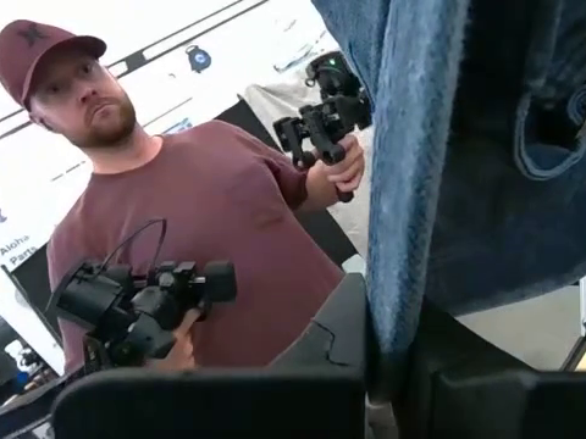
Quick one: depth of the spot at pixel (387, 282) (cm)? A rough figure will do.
Looks like 7 centimeters.

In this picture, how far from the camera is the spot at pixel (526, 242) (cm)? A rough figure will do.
About 14 centimeters.

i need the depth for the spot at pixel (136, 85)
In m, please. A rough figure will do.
The camera is 2.64 meters from the spot at pixel (136, 85).

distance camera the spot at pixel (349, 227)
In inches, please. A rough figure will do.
The depth is 96 inches.

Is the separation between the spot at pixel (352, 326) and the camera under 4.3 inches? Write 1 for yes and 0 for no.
1

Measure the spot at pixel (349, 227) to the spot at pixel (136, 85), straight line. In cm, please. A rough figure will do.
Roughly 165 centimeters in a straight line.

